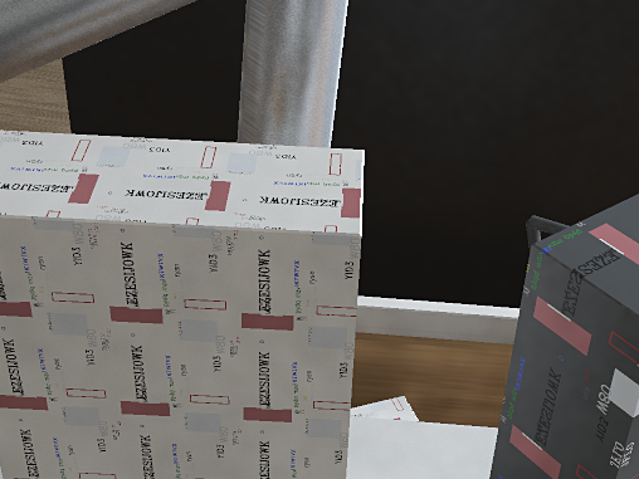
Between the box seen at <614, 380> and pixel <583, 284>, what's the distance, in m? Leave out the unit.

0.042

The box seen at <614, 380> is how far from the camera, in m? Leave out the unit.

0.438

Please report the distance between the lens and pixel <261, 258>. (Unit: m) Leave out the unit.

0.399

Work out how far pixel <261, 258> is from pixel <91, 390>. (Unit: m) Leave out the unit.

0.100

Could you figure out which of pixel <91, 390> and pixel <635, 141> is farther away?

pixel <635, 141>

Note to self: check how much farther pixel <628, 115> is from the camera than pixel <464, 469>. (Unit: m) Leave out the unit.

0.520

